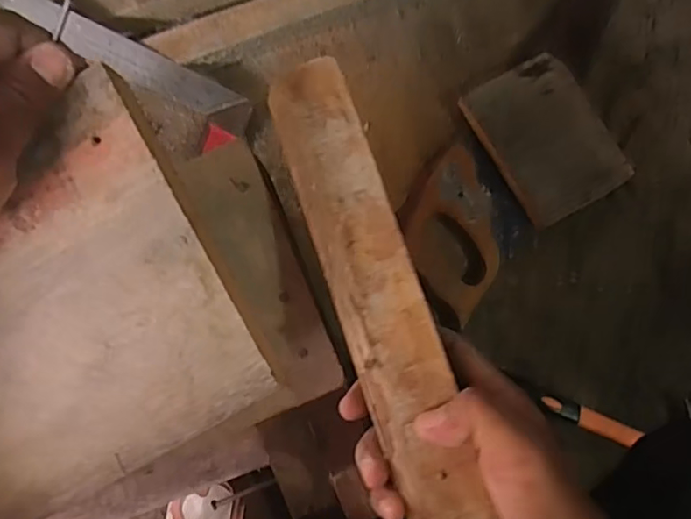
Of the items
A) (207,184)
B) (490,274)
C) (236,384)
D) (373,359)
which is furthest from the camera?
(490,274)

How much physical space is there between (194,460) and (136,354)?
0.22 meters

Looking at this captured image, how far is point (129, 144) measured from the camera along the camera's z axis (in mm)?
276

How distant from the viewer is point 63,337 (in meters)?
0.27

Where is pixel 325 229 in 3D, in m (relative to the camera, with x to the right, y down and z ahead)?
(-0.011, -0.017, 0.338)

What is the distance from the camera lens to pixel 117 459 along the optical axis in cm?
26.7

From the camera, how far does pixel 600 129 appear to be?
0.64 metres

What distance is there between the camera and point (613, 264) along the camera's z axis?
2.061 feet

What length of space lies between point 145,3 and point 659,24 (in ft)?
1.94

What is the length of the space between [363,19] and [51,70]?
0.50m

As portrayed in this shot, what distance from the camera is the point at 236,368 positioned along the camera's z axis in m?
0.26

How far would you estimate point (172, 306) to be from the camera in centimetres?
26.7

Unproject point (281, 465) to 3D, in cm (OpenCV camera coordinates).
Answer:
(-4.6, 15.2, 40.1)

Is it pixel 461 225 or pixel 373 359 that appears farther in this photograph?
pixel 461 225

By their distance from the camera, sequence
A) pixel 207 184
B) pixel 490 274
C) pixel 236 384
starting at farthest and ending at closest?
pixel 490 274 > pixel 207 184 > pixel 236 384

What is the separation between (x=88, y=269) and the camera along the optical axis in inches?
10.78

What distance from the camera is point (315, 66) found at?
13.94 inches

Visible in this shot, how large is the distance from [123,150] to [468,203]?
0.43 meters

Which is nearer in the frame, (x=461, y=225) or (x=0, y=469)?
(x=0, y=469)

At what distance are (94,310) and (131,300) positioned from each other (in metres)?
0.02

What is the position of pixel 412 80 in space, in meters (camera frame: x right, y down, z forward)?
(0.081, -0.209, 0.682)

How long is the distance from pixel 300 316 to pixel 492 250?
31.5 cm

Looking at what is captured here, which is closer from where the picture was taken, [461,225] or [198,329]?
[198,329]
